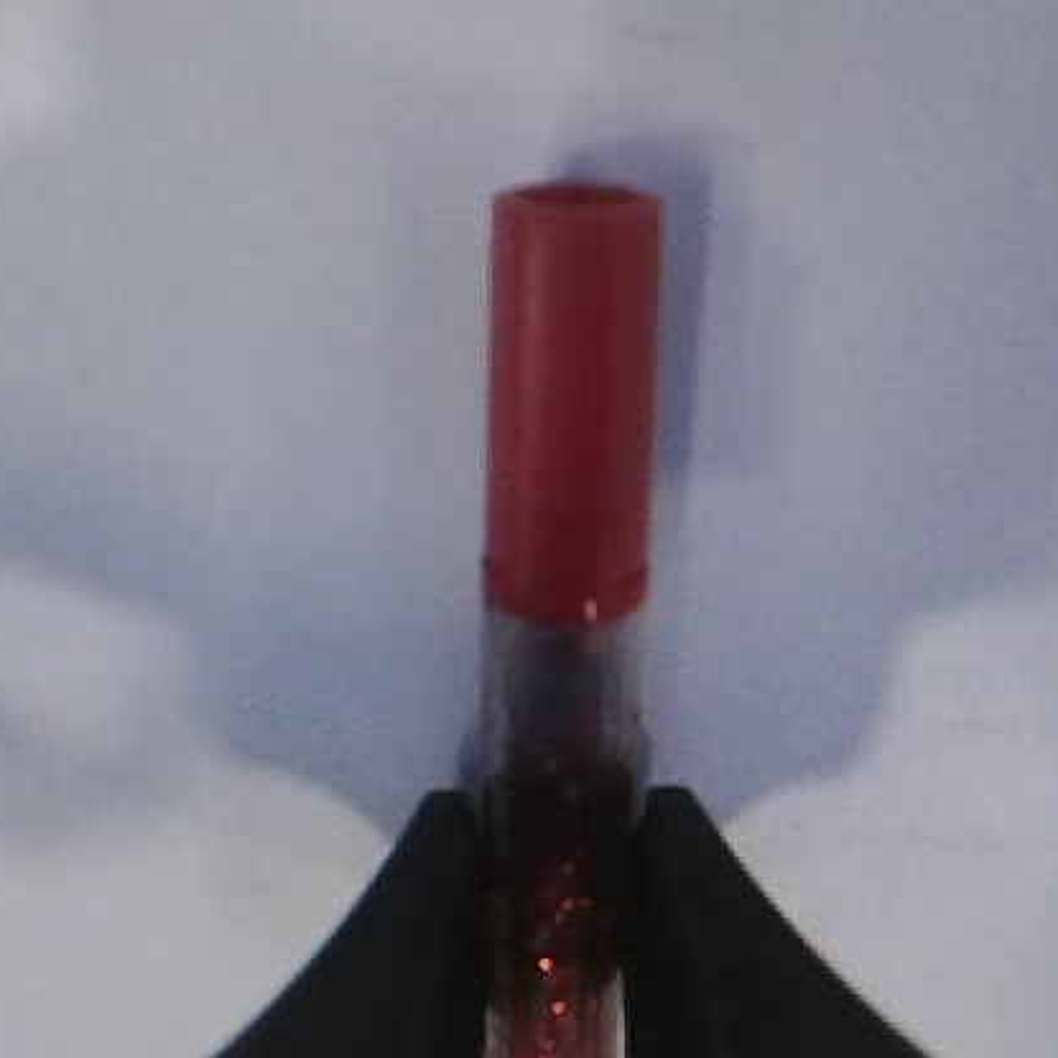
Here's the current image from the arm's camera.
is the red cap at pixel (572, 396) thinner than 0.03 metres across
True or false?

True.

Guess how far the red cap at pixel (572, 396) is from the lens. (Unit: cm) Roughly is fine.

9 centimetres.

